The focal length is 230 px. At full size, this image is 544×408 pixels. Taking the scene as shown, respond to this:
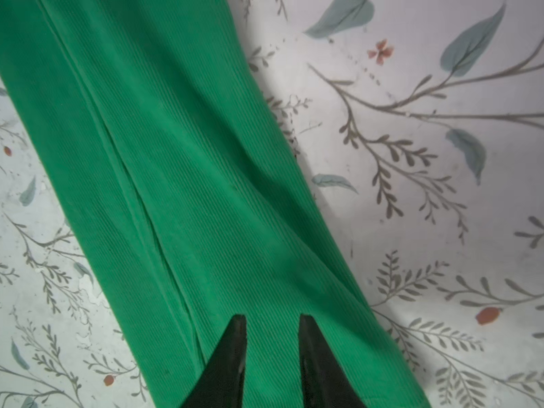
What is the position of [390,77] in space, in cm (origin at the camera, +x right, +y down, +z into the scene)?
(5.9, -5.9, 11.2)

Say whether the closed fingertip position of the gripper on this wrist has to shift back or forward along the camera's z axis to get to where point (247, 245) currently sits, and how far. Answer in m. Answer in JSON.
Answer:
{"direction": "forward", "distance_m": 0.032}

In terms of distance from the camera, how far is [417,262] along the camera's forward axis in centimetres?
11.9

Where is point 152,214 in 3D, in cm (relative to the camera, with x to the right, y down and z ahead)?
(-7.0, 0.5, 13.3)

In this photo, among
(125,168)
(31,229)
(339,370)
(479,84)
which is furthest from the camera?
(31,229)

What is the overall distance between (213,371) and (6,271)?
0.229m

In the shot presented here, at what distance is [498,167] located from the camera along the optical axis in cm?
10.7

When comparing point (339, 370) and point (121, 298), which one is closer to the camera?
point (339, 370)

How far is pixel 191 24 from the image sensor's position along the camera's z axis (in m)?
0.120

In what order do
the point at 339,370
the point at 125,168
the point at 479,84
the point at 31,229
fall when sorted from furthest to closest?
the point at 31,229, the point at 125,168, the point at 479,84, the point at 339,370

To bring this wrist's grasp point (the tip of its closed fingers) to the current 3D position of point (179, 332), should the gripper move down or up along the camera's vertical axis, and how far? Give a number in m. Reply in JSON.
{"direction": "down", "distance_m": 0.027}

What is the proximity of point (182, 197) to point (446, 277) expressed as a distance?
14.5 centimetres

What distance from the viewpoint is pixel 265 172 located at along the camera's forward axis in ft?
0.402

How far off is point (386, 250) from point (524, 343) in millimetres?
77

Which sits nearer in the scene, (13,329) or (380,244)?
(380,244)

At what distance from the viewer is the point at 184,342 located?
14.7 centimetres

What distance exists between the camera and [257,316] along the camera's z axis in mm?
130

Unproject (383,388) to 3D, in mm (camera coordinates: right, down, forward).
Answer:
(59, 91, 122)

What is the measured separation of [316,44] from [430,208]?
3.88 inches

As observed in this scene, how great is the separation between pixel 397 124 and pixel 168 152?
0.121 meters

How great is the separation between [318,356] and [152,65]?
5.61 inches

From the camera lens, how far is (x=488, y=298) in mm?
114

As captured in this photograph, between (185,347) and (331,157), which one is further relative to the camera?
(185,347)

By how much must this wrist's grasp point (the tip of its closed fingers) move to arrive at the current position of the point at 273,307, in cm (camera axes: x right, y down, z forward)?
(0.2, 0.6, 3.3)

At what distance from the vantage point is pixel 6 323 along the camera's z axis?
19.1 cm

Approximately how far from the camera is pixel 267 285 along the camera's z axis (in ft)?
0.419

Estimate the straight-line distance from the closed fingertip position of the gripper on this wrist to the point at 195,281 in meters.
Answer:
0.059
